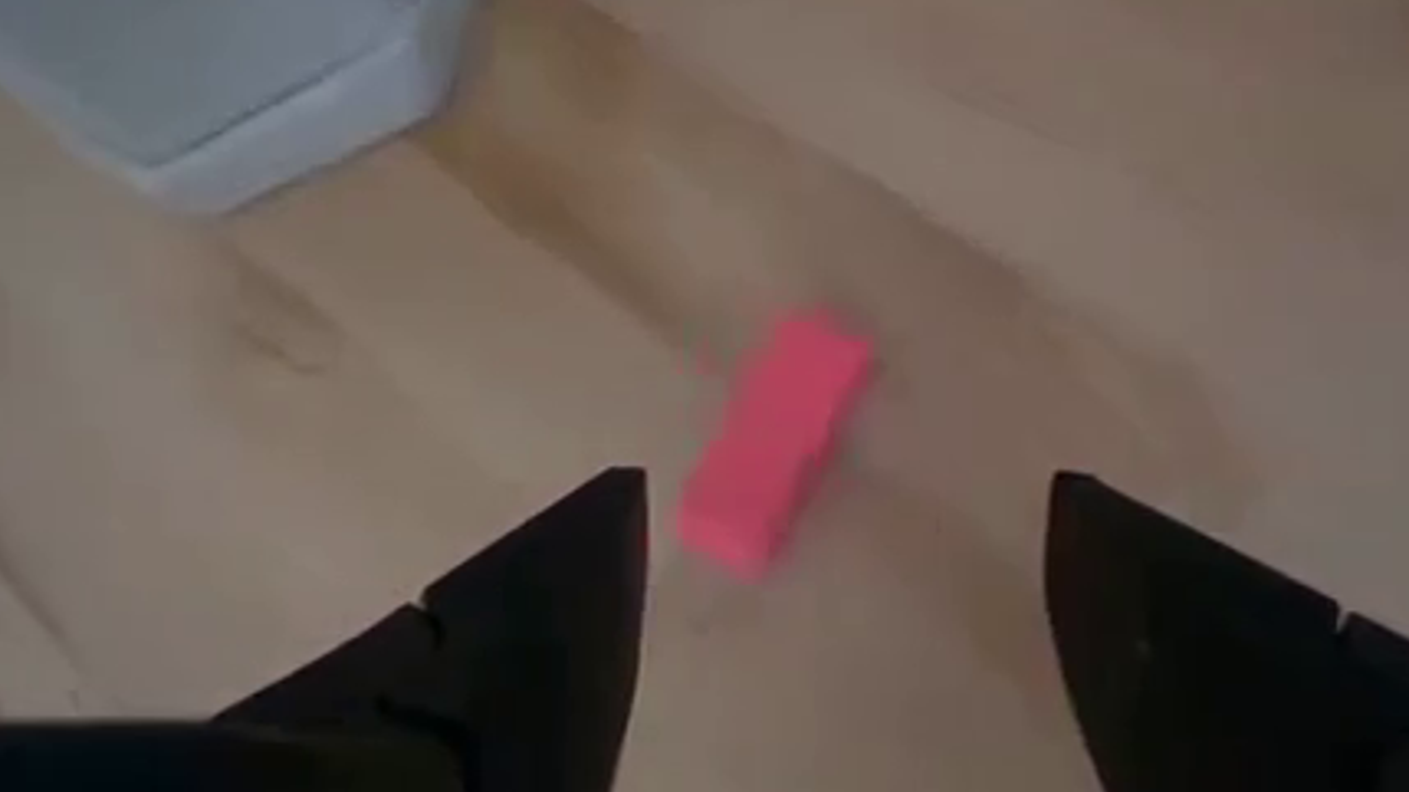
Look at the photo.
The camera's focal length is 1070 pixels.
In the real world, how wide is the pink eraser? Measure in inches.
approximately 0.8in
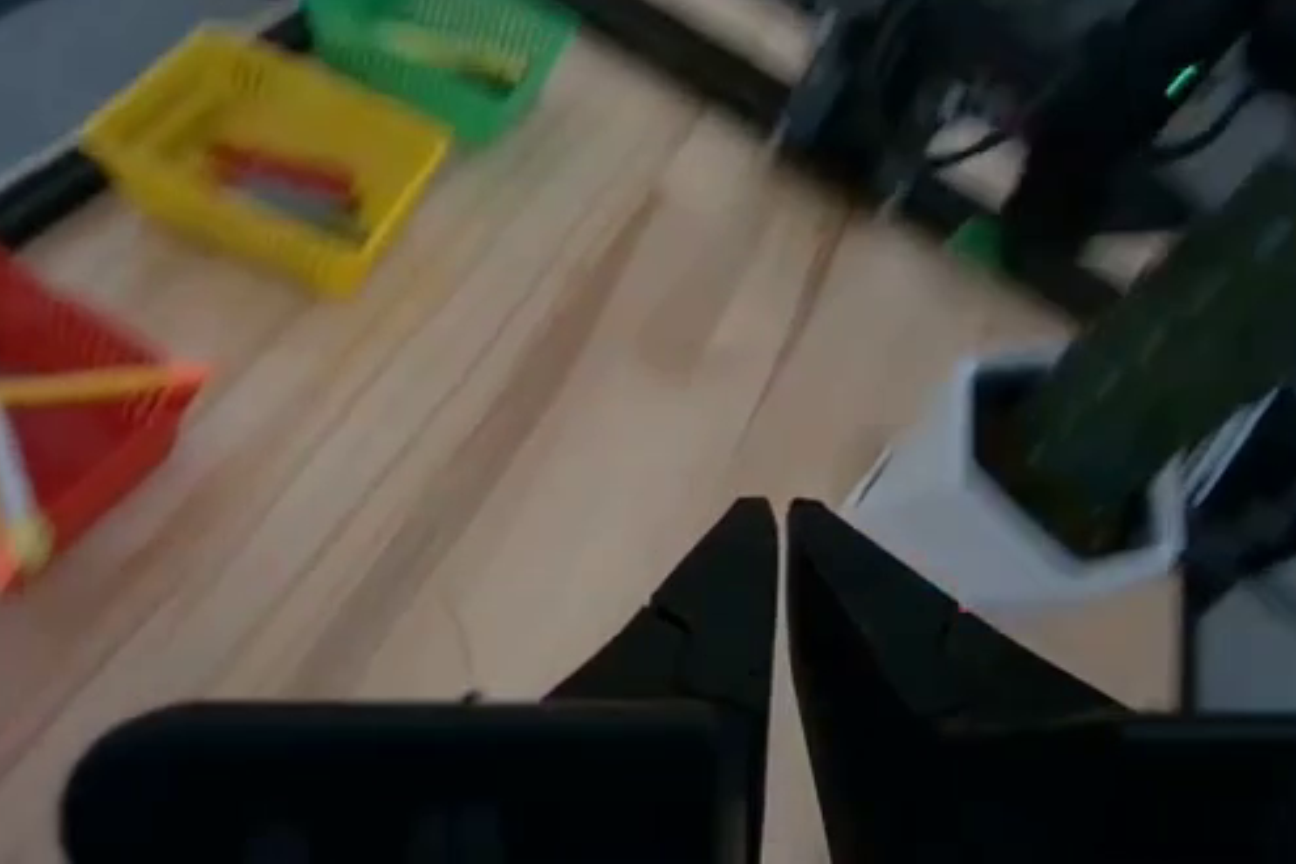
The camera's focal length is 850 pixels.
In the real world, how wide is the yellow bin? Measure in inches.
approximately 6.4in
